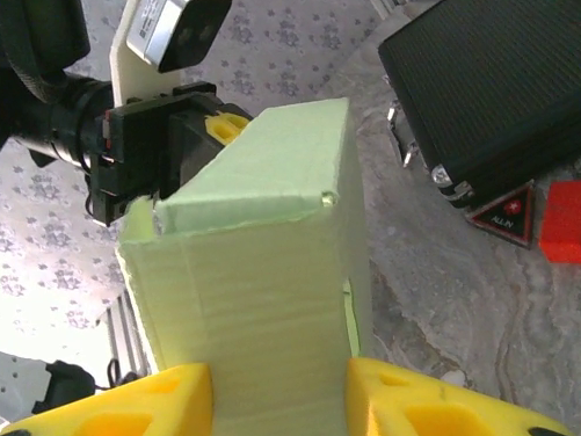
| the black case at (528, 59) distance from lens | 16.7 inches. |
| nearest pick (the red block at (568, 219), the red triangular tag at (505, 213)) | The red block. |
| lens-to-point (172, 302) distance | 3.3 inches. |
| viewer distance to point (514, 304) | 14.7 inches. |
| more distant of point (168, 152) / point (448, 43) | Point (448, 43). |
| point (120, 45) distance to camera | 8.7 inches. |
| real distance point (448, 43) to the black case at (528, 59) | 4.6 inches. |
